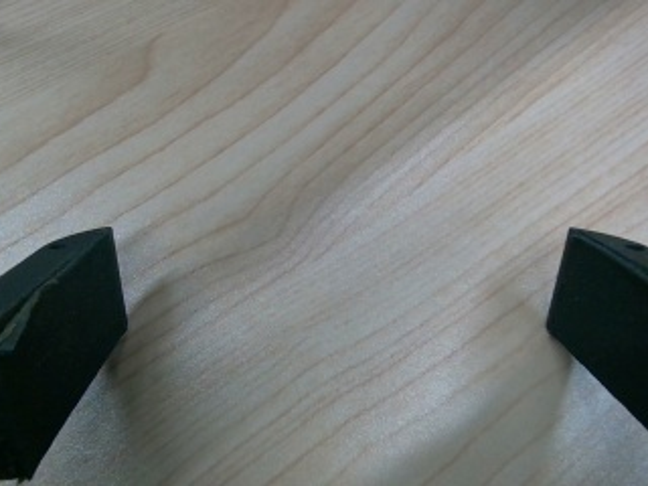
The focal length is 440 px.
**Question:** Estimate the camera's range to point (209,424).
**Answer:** 67 mm

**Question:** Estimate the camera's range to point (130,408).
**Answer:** 67 mm

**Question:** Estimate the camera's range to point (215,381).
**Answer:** 70 mm

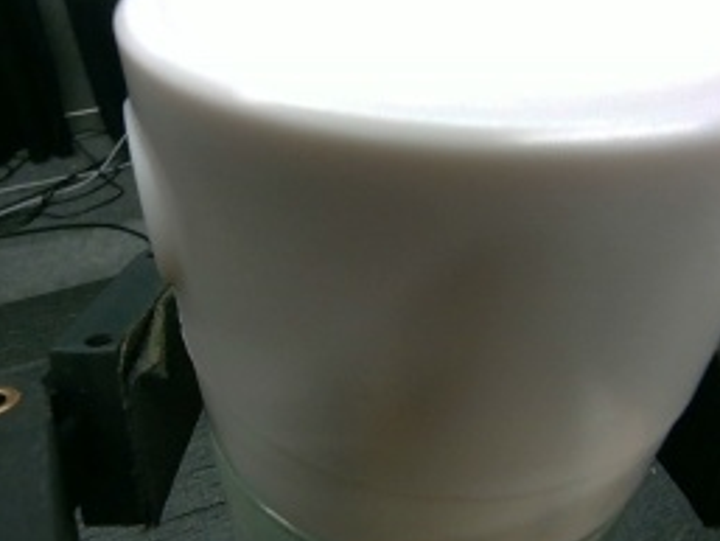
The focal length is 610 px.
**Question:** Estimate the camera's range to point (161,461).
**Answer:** 82 mm

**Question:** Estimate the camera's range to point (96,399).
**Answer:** 74 mm

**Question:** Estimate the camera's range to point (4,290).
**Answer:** 1456 mm

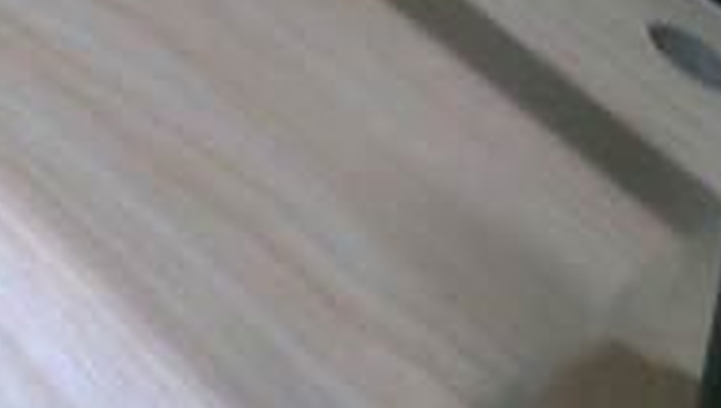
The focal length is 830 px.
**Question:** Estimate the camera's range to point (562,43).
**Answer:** 316 mm

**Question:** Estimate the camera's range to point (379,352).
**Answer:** 186 mm

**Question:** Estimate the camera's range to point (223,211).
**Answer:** 190 mm

